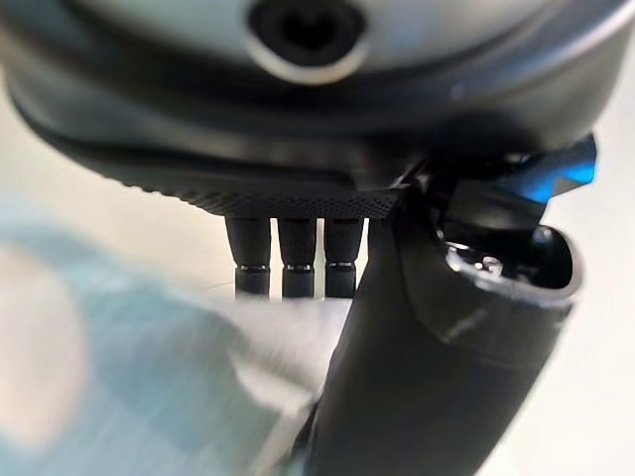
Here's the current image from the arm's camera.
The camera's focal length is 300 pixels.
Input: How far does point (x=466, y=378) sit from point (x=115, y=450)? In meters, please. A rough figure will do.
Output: approx. 0.16 m
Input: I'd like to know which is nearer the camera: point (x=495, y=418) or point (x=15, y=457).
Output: point (x=495, y=418)
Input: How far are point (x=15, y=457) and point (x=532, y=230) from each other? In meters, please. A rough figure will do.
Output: approx. 0.23 m
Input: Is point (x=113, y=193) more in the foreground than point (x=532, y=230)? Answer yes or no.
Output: no
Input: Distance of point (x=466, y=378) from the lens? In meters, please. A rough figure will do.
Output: approx. 0.06 m
